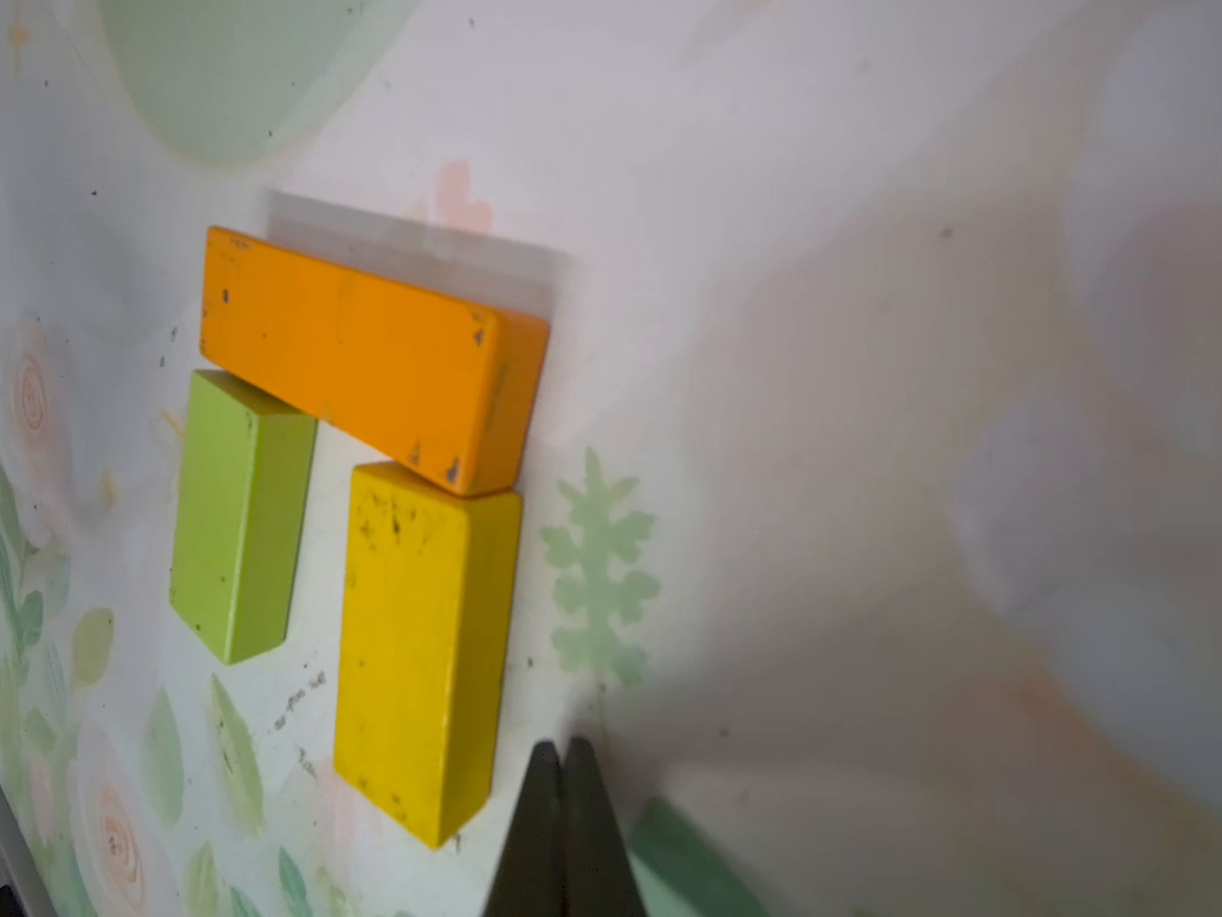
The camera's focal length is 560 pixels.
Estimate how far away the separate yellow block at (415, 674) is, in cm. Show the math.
Real size ≈ 6.0 cm
Edges: (399, 822), (437, 488)
Size in the image = sqrt((437 - 399)^2 + (822 - 488)^2) = 336 px
Depth = focal length * real size / size in the image = 560 * 6.0 / 336 = 10.0 cm
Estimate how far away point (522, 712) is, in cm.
10.4
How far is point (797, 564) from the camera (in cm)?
7.6
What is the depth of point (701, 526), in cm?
8.3
